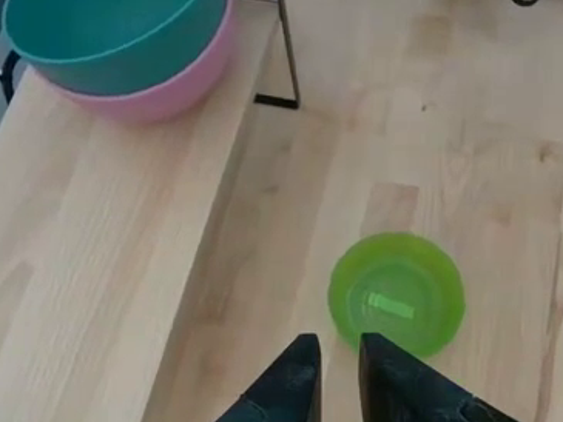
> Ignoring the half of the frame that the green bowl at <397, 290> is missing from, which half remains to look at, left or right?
Right.
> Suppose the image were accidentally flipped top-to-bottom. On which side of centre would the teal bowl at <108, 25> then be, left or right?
Left.
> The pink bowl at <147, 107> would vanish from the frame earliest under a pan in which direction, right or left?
Right.
